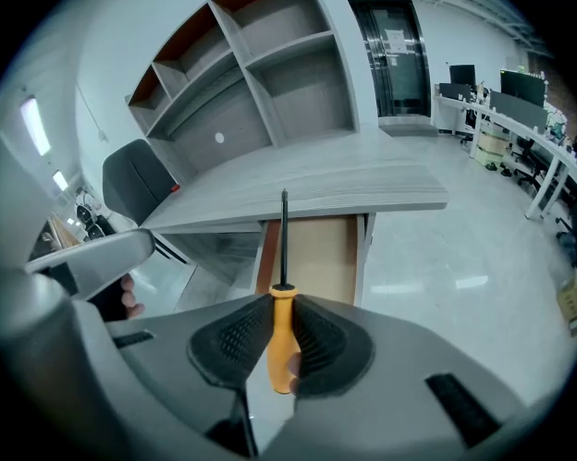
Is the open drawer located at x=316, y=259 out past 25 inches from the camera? No.
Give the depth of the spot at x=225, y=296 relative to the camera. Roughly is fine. 37 inches, roughly.
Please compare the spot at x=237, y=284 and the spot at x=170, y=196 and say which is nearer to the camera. the spot at x=170, y=196
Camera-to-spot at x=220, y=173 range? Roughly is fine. Estimated at 19 inches.
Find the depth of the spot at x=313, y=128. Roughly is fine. Its depth is about 17 inches.
